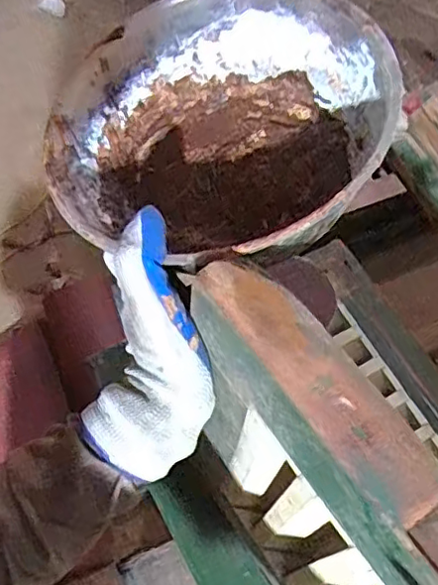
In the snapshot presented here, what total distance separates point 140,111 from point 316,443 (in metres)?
0.287

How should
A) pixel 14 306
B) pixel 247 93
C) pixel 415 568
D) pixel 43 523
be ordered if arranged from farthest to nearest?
1. pixel 14 306
2. pixel 247 93
3. pixel 43 523
4. pixel 415 568

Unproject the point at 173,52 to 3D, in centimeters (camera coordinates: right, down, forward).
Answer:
(-3.2, -17.1, 43.5)

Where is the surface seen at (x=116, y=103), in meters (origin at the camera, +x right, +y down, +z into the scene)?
(-0.072, -0.133, 0.429)

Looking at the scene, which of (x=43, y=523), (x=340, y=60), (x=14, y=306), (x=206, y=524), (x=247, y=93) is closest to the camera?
(x=43, y=523)

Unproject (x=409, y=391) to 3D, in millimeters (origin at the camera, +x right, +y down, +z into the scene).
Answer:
(202, 104, 630)

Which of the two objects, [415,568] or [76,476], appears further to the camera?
[76,476]

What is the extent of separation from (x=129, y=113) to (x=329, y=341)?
24.8 centimetres

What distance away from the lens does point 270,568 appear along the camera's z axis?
1.594 ft

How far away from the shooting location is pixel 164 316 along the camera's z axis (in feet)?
1.037

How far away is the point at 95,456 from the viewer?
330mm

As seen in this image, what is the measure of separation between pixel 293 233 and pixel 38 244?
4.356 feet

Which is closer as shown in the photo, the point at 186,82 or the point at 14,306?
the point at 186,82

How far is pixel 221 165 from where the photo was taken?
426mm

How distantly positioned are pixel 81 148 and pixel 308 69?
16.6 cm

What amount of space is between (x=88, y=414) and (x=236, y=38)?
281 mm

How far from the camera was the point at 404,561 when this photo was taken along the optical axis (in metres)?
0.243

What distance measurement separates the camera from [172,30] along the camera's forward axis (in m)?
0.429

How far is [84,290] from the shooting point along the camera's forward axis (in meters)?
1.407

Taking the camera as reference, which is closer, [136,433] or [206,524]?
[136,433]

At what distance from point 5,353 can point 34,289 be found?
185mm

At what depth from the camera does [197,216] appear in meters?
0.418

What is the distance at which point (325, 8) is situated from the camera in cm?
38.6
